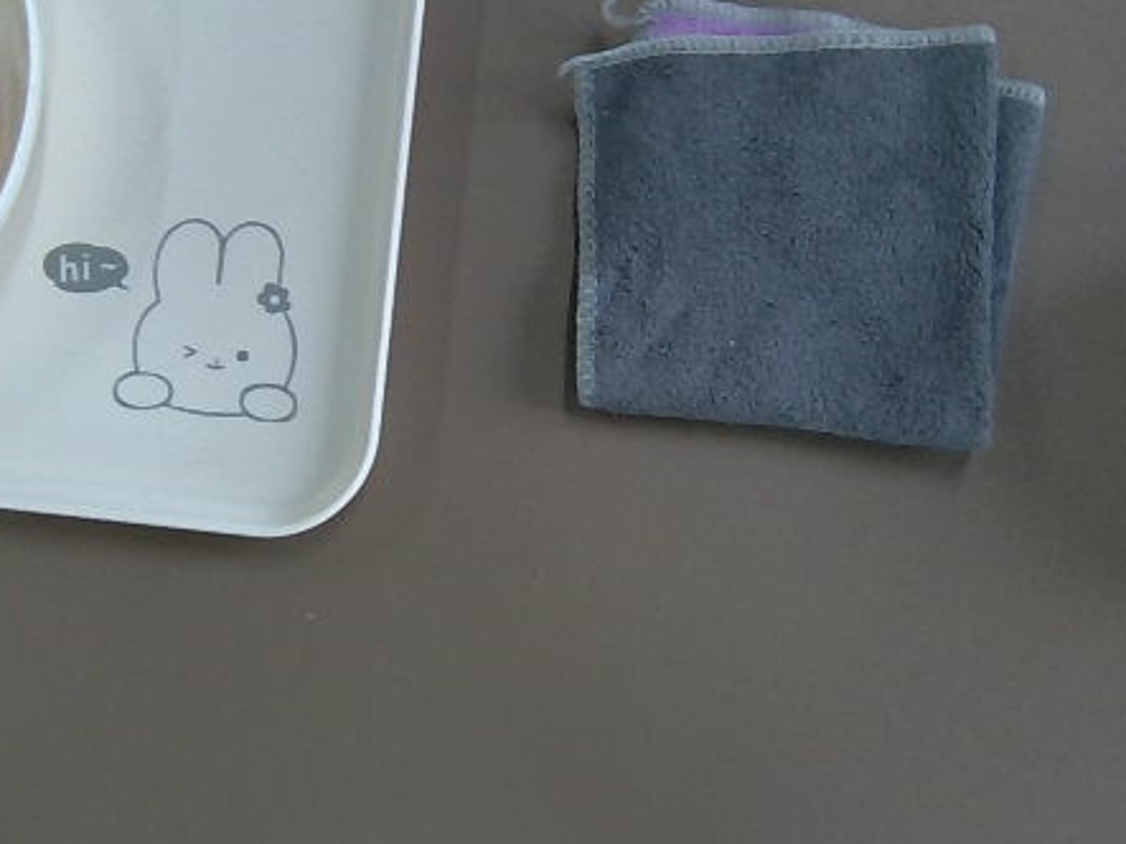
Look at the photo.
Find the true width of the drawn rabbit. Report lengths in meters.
0.05
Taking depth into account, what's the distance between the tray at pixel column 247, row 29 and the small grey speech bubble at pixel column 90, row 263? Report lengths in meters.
0.09
